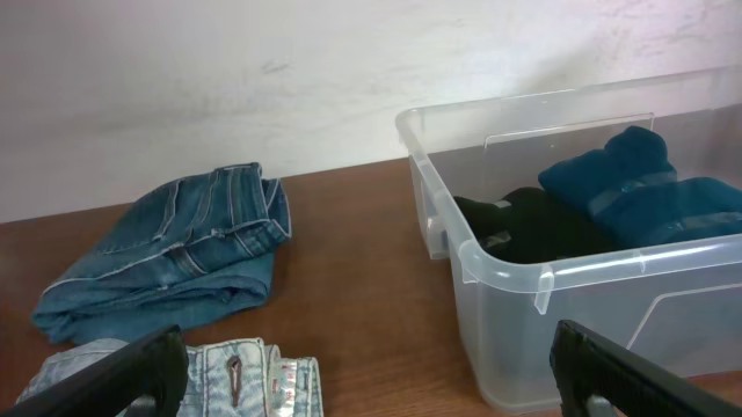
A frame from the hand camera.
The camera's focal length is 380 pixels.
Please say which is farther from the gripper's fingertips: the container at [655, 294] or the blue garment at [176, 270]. blue garment
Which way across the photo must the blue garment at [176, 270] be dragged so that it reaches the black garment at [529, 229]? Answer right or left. right
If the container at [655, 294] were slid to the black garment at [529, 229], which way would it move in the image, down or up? up
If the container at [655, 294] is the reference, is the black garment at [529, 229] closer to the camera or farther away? farther
